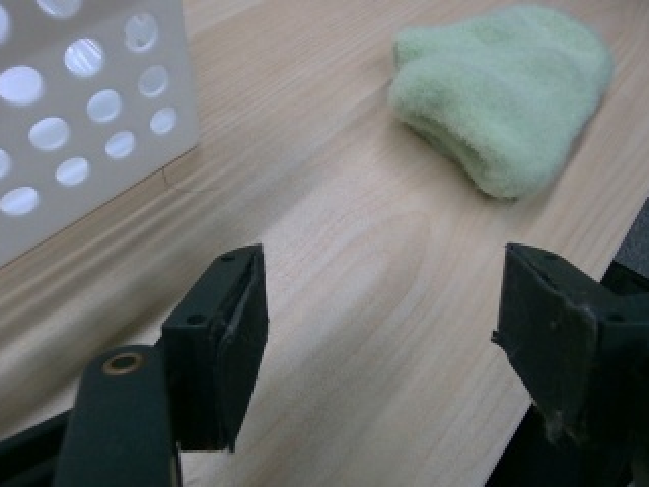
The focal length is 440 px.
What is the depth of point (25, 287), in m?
0.123
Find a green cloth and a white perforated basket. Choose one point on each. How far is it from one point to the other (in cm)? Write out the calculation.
Green cloth: pixel (503, 76), depth ≈ 16.2 cm
White perforated basket: pixel (59, 74), depth ≈ 9.9 cm
Gap across the image ≈ 12.5 cm
Depth gap = 16.2 - 9.9 = 6.3 cm
Distance = √(gap across the image² + depth gap²) = √(12.5² + 6.3²) = 14.0 cm
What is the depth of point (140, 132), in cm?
13.0
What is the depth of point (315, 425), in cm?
11.6
